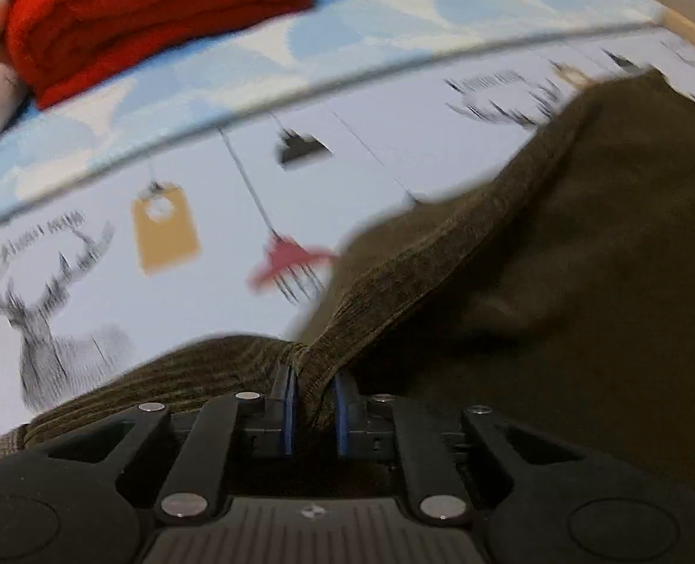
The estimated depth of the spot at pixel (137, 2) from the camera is 55.4 cm.
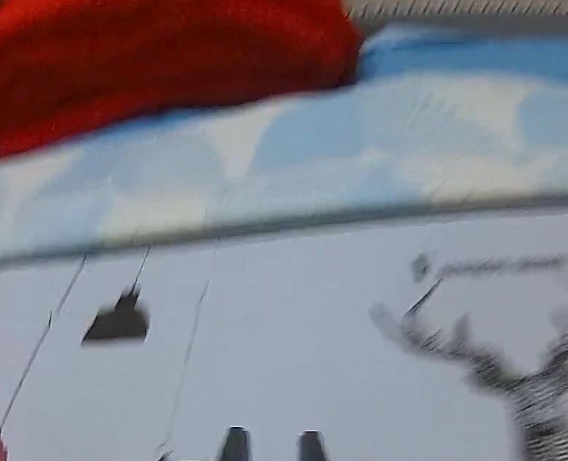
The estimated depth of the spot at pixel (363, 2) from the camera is 114.4 cm.
